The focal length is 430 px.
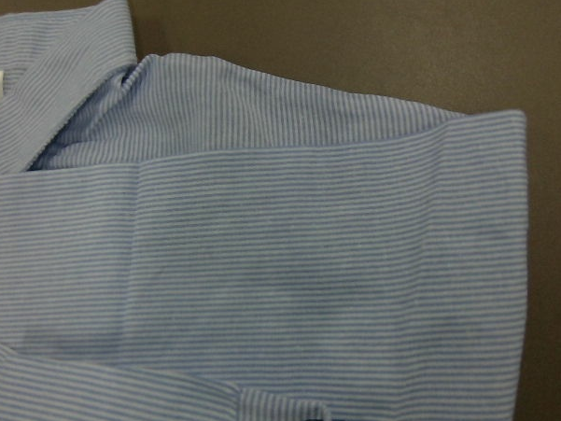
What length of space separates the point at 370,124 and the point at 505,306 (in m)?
0.096

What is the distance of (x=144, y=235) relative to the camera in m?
0.203

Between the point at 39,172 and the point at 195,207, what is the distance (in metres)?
0.084

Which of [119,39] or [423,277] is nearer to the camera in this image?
[423,277]

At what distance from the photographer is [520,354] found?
0.160 m

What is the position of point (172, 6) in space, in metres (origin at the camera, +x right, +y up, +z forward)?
(-0.059, 0.112, 0.239)

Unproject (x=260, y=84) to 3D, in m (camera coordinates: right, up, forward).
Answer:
(-0.010, 0.063, 0.216)

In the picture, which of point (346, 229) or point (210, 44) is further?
point (210, 44)

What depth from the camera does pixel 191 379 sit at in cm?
17.2

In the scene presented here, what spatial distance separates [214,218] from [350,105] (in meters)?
0.084

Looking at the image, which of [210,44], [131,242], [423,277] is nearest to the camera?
[423,277]

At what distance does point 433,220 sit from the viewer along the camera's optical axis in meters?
0.178

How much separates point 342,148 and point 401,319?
0.259ft

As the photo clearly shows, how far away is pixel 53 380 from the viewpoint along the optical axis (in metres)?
0.176

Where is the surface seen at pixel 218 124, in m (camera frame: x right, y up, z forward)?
(-0.030, 0.042, 0.210)

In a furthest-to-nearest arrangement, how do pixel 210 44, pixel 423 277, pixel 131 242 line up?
pixel 210 44 > pixel 131 242 > pixel 423 277

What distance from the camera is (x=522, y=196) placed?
173 mm

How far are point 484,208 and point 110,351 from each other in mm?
172

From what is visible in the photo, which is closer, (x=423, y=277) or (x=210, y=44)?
(x=423, y=277)

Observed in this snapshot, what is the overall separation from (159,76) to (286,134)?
70 millimetres

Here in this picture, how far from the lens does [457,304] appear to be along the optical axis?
0.168m

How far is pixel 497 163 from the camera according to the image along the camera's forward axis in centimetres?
17.8

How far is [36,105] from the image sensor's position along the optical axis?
0.751 feet
